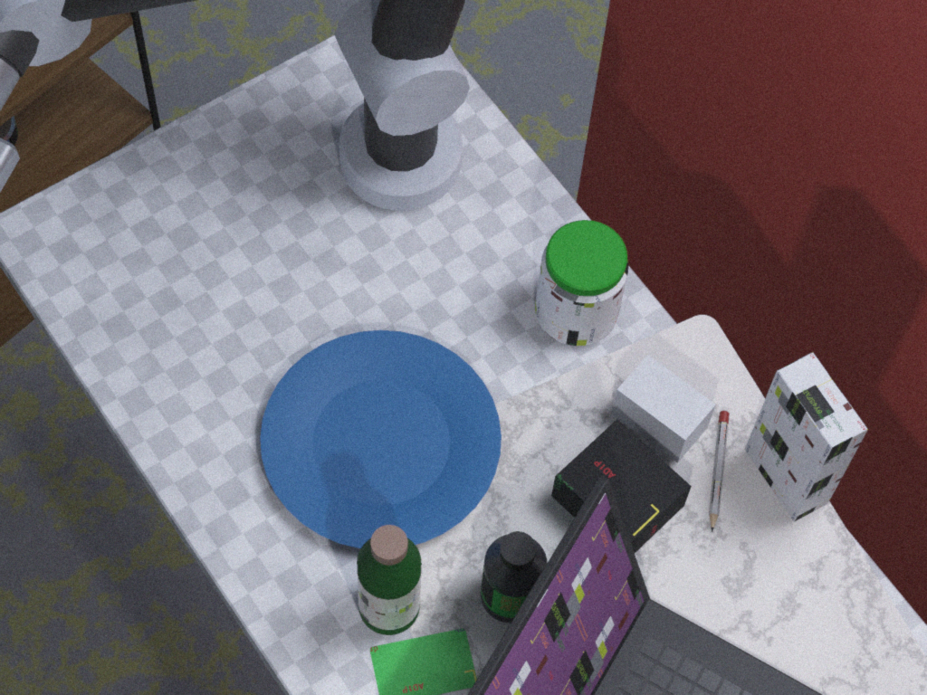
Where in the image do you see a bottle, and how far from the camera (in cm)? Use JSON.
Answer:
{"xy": [388, 581], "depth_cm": 155.8}

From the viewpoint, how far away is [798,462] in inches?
65.11

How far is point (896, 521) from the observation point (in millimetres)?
2346

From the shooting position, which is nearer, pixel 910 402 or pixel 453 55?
pixel 453 55

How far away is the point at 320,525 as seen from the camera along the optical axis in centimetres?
169.3

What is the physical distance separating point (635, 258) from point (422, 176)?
2.717ft

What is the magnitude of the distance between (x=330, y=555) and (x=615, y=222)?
3.410ft

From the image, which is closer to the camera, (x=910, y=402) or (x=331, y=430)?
(x=331, y=430)

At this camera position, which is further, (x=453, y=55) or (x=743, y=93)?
(x=743, y=93)

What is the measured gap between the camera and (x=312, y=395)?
5.761 feet

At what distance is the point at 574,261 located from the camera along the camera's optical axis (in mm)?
1714

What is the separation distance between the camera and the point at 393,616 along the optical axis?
1619 mm

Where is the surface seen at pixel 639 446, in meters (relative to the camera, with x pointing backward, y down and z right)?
(-1.701, 0.089, 0.158)

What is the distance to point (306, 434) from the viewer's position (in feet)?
5.712

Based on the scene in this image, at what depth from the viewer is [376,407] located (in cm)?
175.8

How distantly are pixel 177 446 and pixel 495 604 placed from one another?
333mm

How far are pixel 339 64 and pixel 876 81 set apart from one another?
0.540m

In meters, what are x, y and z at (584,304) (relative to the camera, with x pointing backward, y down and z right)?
(-1.719, -0.039, 0.110)

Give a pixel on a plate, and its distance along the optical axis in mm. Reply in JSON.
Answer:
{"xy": [380, 437], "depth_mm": 1745}
